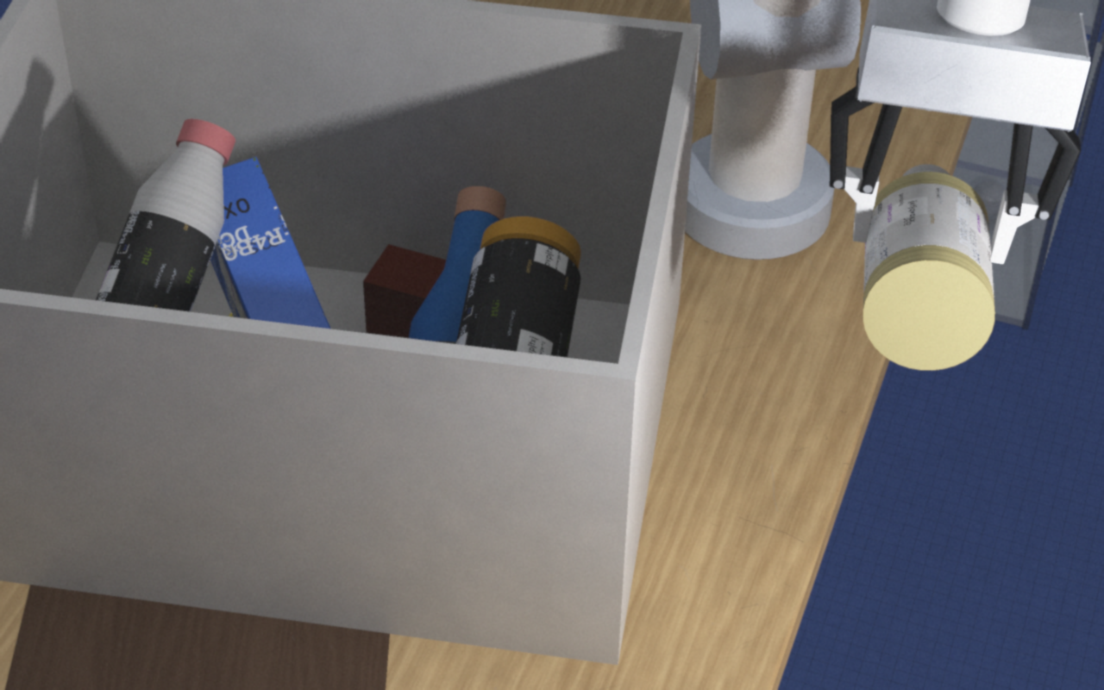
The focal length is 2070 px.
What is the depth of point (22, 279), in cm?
125.4
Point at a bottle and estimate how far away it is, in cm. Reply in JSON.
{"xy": [928, 271], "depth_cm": 99.4}
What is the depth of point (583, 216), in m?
1.304
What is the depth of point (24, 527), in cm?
113.9
